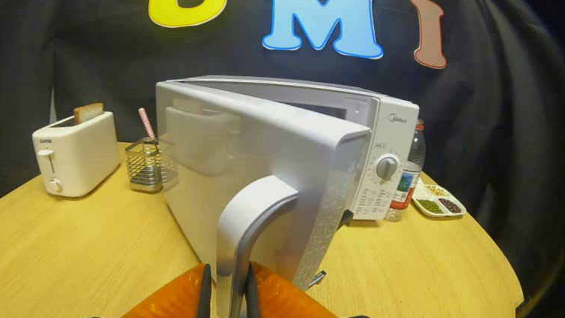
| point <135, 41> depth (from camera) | 61.1 cm |
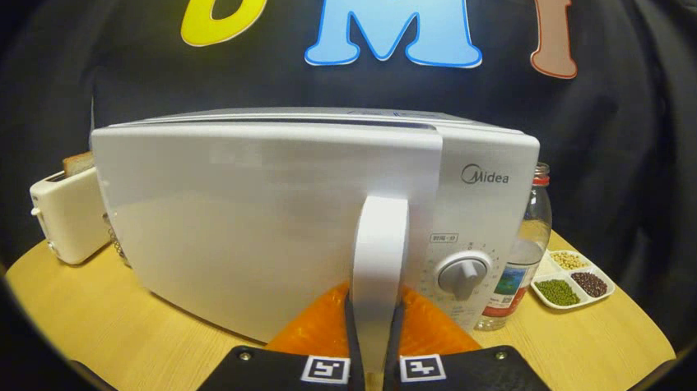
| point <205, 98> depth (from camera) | 53.5 cm |
